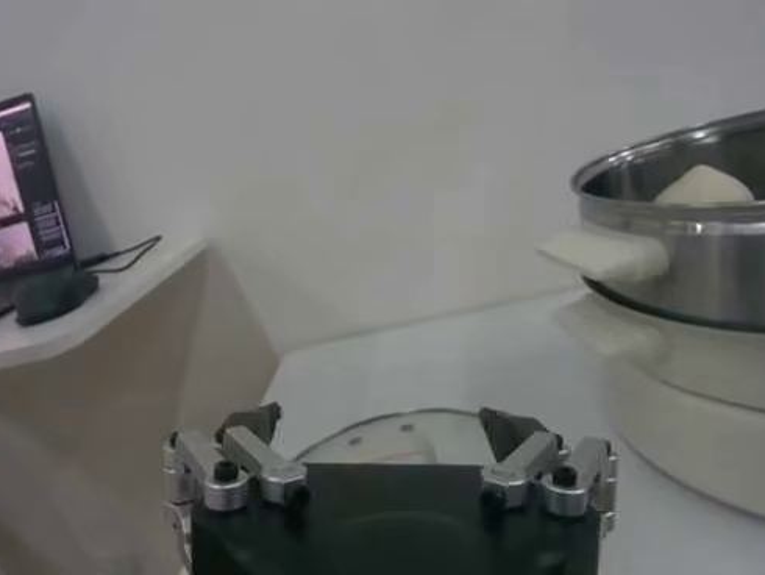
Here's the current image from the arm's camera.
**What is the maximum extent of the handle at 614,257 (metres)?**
0.083 m

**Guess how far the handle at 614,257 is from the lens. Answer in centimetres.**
32.2 cm

